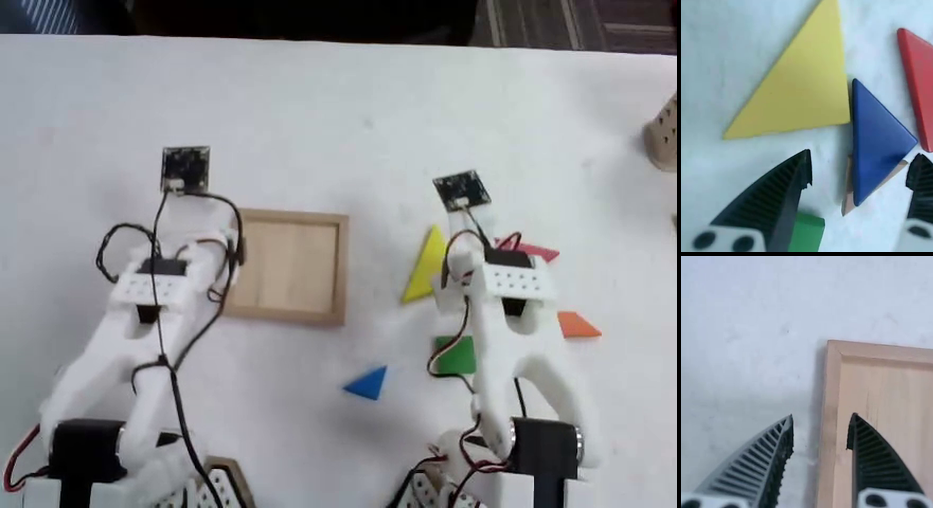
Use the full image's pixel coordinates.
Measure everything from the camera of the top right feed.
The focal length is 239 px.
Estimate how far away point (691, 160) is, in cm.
13.7
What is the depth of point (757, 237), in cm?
7.3
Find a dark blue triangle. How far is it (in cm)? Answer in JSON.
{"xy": [877, 138], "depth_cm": 12.6}
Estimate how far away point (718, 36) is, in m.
0.12
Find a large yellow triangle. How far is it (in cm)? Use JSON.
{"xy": [802, 87], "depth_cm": 12.6}
